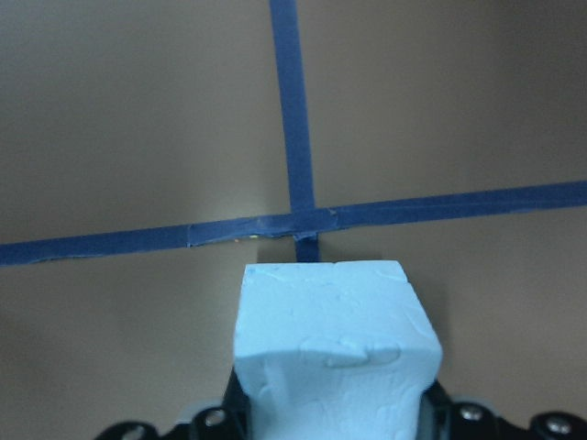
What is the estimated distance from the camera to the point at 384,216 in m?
0.175

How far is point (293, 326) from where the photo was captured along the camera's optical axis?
12.7cm

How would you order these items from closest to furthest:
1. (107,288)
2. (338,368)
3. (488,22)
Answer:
(338,368), (488,22), (107,288)

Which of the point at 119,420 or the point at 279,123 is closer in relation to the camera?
the point at 279,123

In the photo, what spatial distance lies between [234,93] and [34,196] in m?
0.099

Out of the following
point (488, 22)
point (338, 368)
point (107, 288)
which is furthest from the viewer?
point (107, 288)

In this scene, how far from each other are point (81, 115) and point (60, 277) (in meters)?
0.072

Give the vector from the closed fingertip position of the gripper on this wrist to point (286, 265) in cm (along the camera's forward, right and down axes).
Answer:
(0.7, -1.5, -4.0)

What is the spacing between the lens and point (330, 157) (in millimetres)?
173

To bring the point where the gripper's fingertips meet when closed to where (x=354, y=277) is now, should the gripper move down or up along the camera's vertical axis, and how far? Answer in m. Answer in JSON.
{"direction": "up", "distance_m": 0.037}

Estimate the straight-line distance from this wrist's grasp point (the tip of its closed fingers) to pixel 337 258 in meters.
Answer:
0.046

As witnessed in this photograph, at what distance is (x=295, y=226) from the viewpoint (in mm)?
178

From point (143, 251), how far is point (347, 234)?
0.289ft

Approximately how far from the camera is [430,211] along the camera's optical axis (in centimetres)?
17.3

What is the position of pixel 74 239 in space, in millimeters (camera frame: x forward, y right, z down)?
(186, -97, 9)

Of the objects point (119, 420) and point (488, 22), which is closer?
point (488, 22)

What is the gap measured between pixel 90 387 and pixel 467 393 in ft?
0.557

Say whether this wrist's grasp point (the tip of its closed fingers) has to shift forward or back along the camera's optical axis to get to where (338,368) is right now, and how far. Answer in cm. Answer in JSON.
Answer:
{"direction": "back", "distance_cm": 4.1}

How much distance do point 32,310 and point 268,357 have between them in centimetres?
13.5

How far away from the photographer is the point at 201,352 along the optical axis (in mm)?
191

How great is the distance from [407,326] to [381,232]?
0.184 ft

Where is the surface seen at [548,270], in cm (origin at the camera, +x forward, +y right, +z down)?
(17.4, 10.3, 2.1)

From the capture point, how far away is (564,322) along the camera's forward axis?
17.6 centimetres

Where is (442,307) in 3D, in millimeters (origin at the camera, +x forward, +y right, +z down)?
(179, 62, 37)

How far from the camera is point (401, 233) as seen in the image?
0.176 metres

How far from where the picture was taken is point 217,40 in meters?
0.169

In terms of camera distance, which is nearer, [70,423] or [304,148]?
[304,148]
